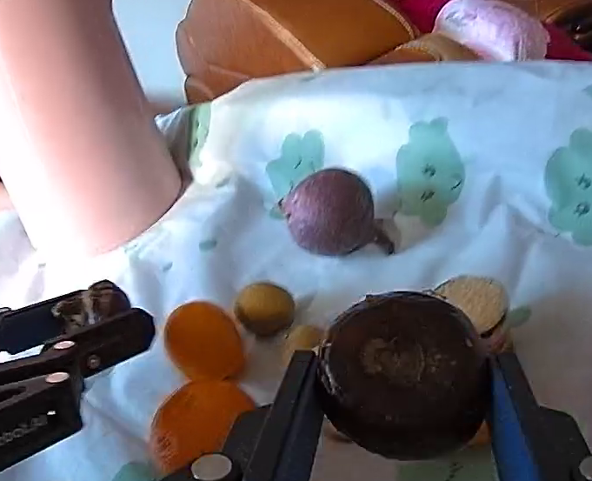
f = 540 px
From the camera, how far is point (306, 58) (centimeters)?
110.5 centimeters.
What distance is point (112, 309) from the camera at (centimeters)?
21.6 centimeters.
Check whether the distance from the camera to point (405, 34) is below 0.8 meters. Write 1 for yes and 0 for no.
0
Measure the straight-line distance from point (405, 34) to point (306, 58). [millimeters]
235 millimeters.
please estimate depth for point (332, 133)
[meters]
0.344 meters.
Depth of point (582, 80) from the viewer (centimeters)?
25.6 centimeters.
